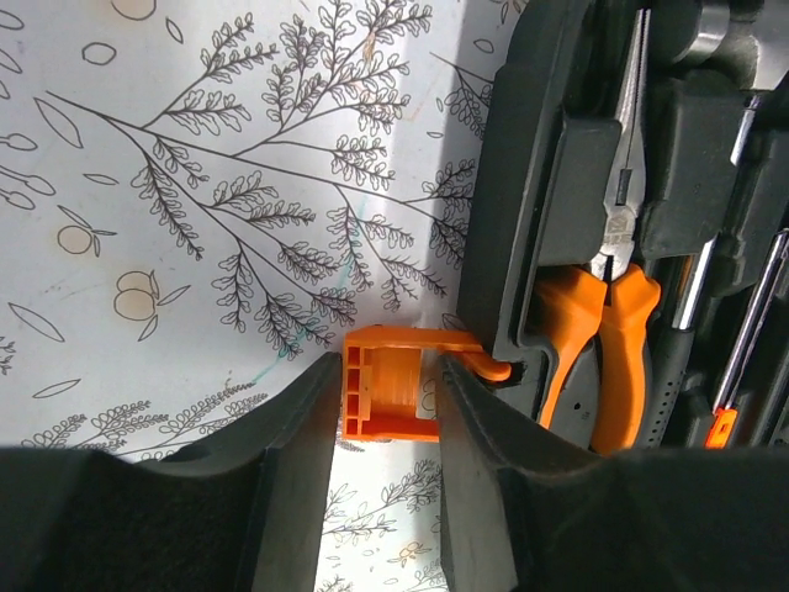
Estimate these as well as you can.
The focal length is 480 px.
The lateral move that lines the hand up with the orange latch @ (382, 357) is 0.1 centimetres left.
